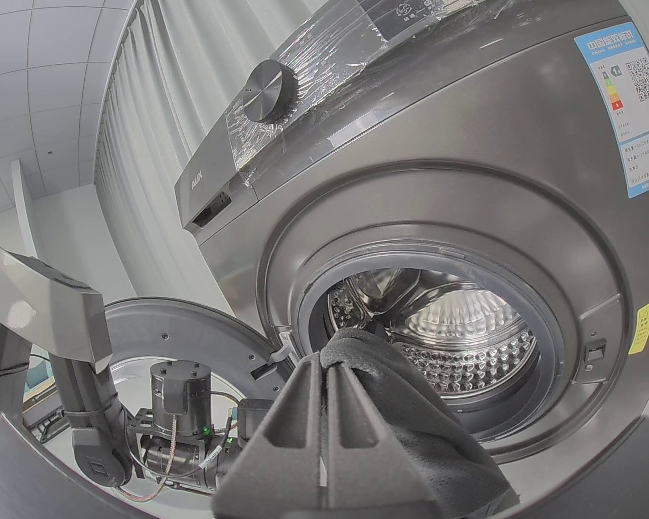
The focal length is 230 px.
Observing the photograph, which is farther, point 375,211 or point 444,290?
point 444,290

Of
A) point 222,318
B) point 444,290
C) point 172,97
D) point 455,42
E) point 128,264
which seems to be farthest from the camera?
point 128,264

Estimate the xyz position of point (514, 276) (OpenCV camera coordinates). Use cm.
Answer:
(15.2, 1.7, 15.5)

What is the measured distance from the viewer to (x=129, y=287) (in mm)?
3077

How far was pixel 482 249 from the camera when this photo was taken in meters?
0.164

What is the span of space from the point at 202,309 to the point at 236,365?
3.85 inches

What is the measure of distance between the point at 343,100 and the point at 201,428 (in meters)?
0.315

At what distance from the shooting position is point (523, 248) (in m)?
0.146

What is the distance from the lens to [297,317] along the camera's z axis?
1.038ft

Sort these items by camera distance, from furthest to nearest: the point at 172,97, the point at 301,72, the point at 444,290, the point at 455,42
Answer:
the point at 172,97 → the point at 444,290 → the point at 301,72 → the point at 455,42

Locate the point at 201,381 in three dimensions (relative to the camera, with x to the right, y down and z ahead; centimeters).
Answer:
(-11.0, 11.4, 18.5)

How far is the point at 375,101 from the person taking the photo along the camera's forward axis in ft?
0.477

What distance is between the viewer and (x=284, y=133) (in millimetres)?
190

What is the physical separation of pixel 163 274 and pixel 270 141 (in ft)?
7.546

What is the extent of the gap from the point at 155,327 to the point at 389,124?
378 millimetres

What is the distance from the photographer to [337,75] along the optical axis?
0.470 feet

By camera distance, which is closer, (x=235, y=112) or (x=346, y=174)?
(x=346, y=174)

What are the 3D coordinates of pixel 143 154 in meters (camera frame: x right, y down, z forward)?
(-1.444, -0.802, 1.415)

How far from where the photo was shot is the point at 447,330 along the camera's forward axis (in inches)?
20.87

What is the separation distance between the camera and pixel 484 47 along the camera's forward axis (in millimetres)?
91

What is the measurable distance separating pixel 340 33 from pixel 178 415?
0.348 m

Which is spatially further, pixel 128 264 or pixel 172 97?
pixel 128 264

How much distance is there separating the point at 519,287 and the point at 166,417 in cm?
31.9
